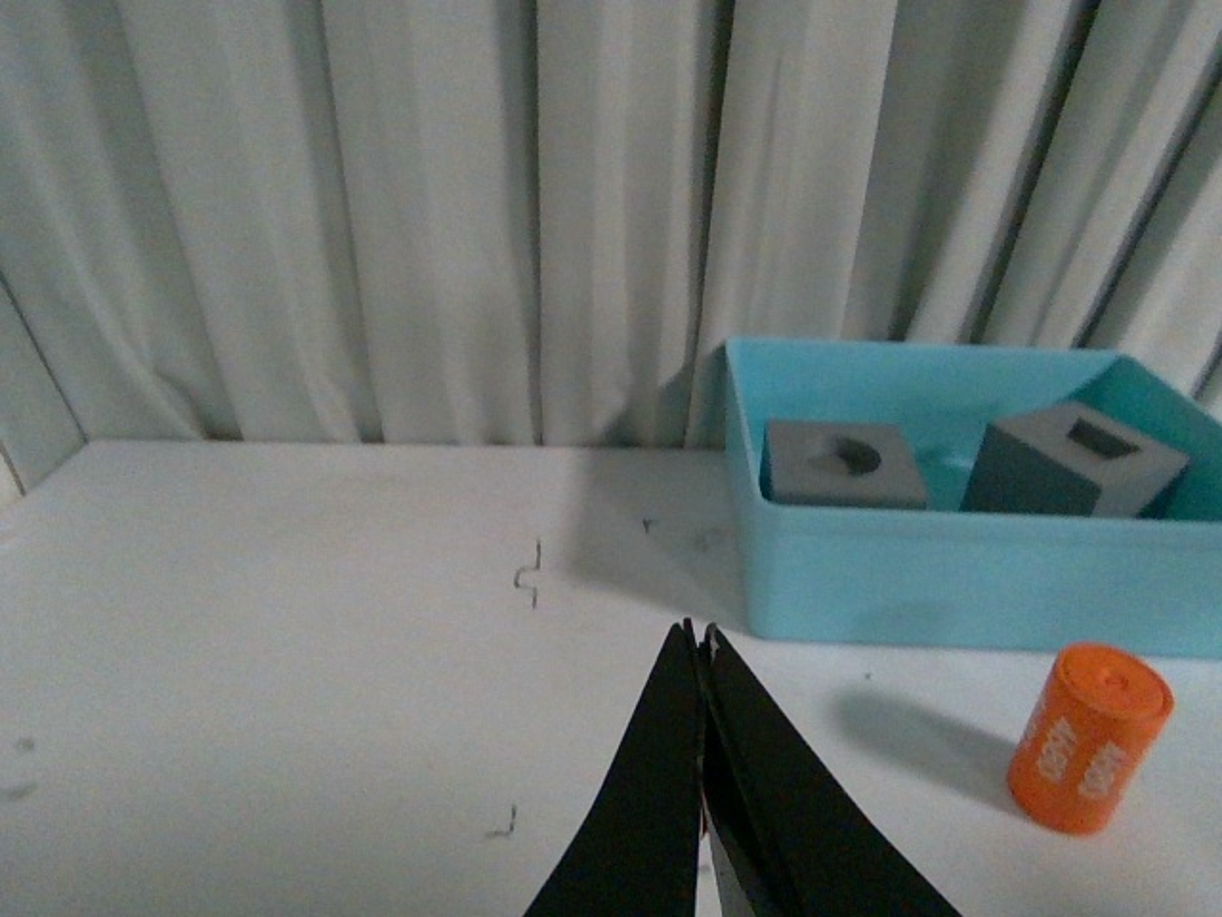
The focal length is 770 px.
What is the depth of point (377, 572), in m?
0.513
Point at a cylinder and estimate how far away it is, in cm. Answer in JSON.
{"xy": [1089, 738], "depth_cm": 32.4}
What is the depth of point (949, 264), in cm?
56.4
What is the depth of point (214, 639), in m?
0.462
